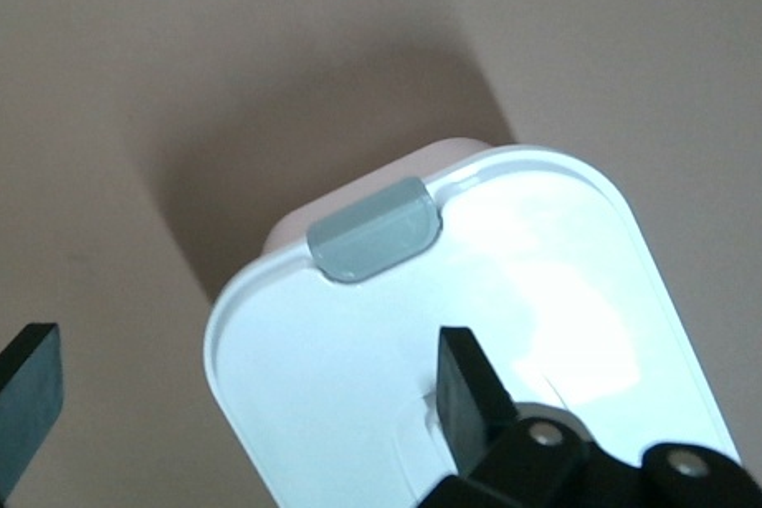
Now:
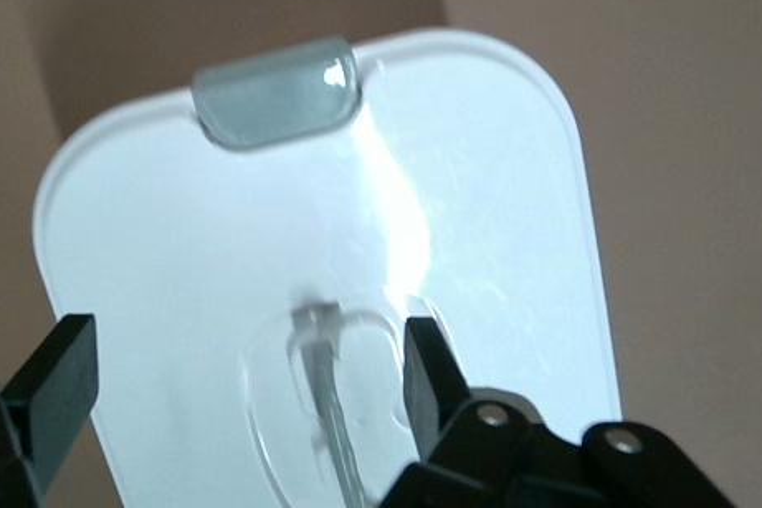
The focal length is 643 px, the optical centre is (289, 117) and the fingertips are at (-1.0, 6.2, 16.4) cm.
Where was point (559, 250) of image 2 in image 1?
[637, 309]
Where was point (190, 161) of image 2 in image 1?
[318, 299]
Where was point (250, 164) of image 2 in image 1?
[366, 291]
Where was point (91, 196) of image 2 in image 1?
[246, 342]
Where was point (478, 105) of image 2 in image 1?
[540, 206]
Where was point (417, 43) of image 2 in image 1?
[479, 168]
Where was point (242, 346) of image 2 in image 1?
[390, 432]
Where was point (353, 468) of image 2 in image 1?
out of view
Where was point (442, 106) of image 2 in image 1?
[510, 213]
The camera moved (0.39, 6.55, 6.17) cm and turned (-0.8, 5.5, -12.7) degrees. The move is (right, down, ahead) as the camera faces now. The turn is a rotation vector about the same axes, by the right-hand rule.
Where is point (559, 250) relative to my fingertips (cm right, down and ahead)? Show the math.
Same point in image 1: (637, 309)
Lens distortion: small
Without the rotation = (637, 309) rotated by (0.8, -5.5, 12.7) degrees = (514, 353)
Parallax in y = 353 − 250 = 103 px
Pixels from centre = 353 − 117 = 236 px
Depth = (focal length × move down − pixels from centre × move ahead) ÷ parallax = (643 × 6.55 − 236 × 6.17) ÷ 103 = (4211.65 − 1456.12) ÷ 103 = 2755.53 ÷ 103 = 26.8 cm
Right of the camera = (x − centre x) × depth ÷ focal length = (559 − 289) × 26.8 ÷ 643 = 11.3 cm
Down from the camera = (y − centre y) × depth ÷ focal length = (250 − 117) × 26.8 ÷ 643 = 5.5 cm
From the fingertips = (right, down, depth) − fingertips = (11.3, 5.5, 26.8) − (-1.0, 6.2, 16.4) = (12.3, -0.7, 10.4) cm
If I closed now, would that point be between the fingertips? no
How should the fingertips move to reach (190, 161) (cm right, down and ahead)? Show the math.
Same point in image 1: (318, 299)
Lens distortion: small
Without the rotation = (318, 299) rotated by (0.8, -5.5, 12.7) degrees = (217, 285)
Parallax in y = 285 − 161 = 124 px
Pixels from centre = 285 − 117 = 168 px
Depth = (focal length × move down − pixels from centre × move ahead) ÷ parallax = (643 × 6.55 − 168 × 6.17) ÷ 124 = (4211.65 − 1036.56) ÷ 124 = 3175.09 ÷ 124 = 25.6 cm
Right of the camera = (x − centre x) × depth ÷ focal length = (190 − 289) × 25.6 ÷ 643 = -3.9 cm
Down from the camera = (y − centre y) × depth ÷ focal length = (161 − 117) × 25.6 ÷ 643 = 1.8 cm
From the fingertips = (right, down, depth) − fingertips = (-3.9, 1.8, 25.6) − (-1.0, 6.2, 16.4) = (-2.9, -4.4, 9.2) cm
If I closed now, would that point be between the fingertips? no
